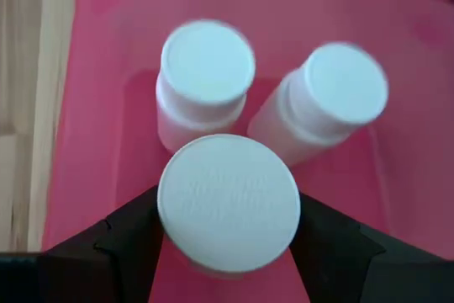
> Which side of the white cap seen at <229, 198>, right or left in the camera view, faces away from the white bottle seen at <329, 98>?
left
> As the camera sees it, on which side, left or right, is the white bottle seen at <329, 98> free to be touched without a sideways swipe also catching the white cap seen at <229, 198>?
right
